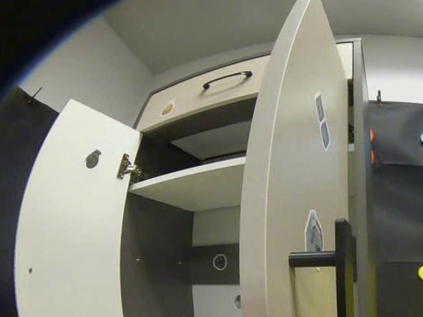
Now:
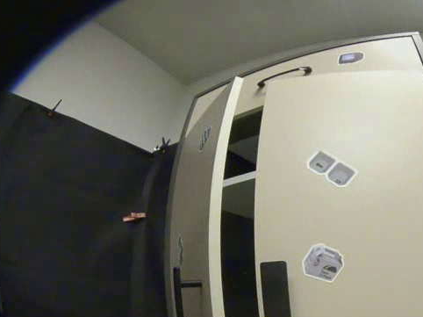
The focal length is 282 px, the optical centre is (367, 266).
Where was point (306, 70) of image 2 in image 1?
[247, 74]
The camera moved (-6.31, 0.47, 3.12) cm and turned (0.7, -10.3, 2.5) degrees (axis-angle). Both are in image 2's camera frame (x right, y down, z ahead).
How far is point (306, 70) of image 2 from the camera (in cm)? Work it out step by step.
In image 1: (247, 74)
Lens distortion: too large to triangulate
Depth ≈ 40.6 cm
